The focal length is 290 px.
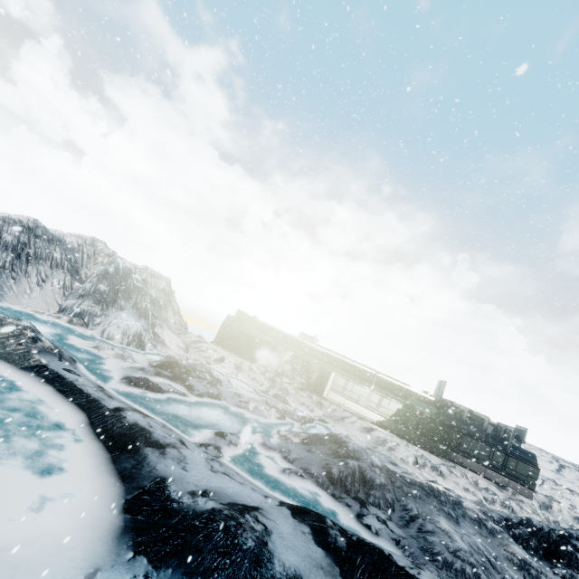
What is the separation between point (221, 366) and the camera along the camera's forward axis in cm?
2547

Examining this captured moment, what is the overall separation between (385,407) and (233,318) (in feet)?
63.1

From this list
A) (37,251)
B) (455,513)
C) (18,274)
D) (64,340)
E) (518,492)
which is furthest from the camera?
(518,492)

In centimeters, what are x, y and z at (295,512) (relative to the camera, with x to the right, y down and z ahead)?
(17, 640, 830)

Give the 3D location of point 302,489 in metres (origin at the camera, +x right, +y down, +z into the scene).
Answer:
(0.50, 7.67, 11.08)

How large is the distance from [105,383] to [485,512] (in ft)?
63.9

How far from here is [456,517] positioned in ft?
39.9

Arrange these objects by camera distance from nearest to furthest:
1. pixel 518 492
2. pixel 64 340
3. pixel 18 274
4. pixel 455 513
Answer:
pixel 455 513 < pixel 64 340 < pixel 18 274 < pixel 518 492

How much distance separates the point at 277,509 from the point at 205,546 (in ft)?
10.2

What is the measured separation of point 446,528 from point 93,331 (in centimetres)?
2166

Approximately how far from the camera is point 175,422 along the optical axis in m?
12.0

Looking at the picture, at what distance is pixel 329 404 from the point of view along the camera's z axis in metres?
28.4

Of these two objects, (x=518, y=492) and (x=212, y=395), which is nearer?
(x=212, y=395)

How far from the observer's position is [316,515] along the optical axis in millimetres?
8383

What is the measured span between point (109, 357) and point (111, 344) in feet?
11.3

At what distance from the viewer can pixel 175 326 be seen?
30047mm

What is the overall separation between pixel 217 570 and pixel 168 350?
19718 millimetres

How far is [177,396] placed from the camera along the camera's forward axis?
14.6 metres

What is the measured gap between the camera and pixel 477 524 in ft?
41.7

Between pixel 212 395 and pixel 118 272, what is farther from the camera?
pixel 118 272

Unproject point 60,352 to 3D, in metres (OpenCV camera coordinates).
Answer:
(-9.78, 2.68, 12.34)

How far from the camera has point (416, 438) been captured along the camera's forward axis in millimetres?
26531

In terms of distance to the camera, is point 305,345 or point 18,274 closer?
point 18,274
